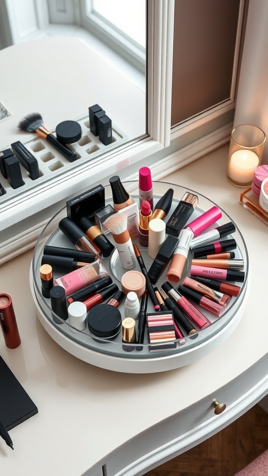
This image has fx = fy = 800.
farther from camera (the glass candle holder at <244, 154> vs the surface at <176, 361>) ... the glass candle holder at <244, 154>
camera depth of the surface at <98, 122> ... 117 cm
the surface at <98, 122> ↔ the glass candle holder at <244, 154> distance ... 25 cm
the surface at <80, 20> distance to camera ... 111 cm
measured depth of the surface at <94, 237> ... 113 cm
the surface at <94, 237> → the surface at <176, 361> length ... 21 cm
